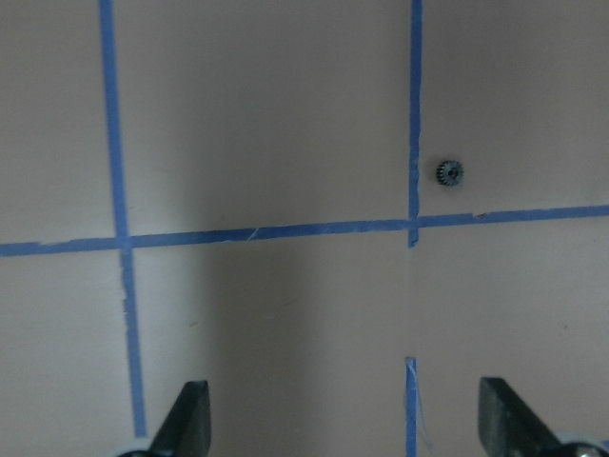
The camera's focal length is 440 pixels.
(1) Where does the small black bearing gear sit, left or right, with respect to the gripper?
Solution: right
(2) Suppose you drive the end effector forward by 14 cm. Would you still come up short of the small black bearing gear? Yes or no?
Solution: yes
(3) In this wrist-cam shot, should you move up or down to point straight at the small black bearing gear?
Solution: up
